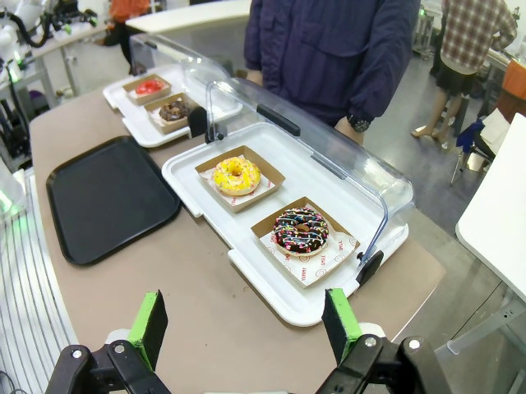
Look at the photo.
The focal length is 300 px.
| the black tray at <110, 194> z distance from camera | 58.6cm |
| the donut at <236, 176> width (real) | 9.2cm |
